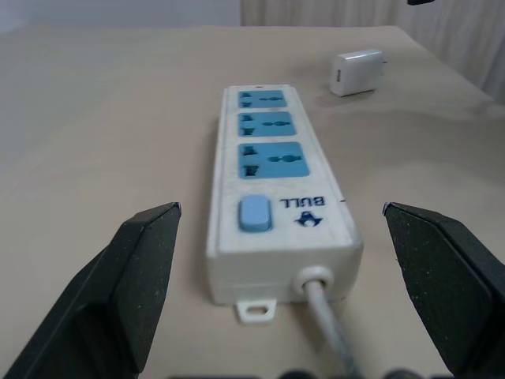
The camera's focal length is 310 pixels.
| breadth of the white charger located at (357, 71) | 53 millimetres |
| direct distance the white charger located at (357, 71)–the long white power strip located at (282, 230) | 242 millimetres |
| the long white power strip width (real) | 55 millimetres |
| the white charger located at (357, 71) depth (from camera) | 298 millimetres |
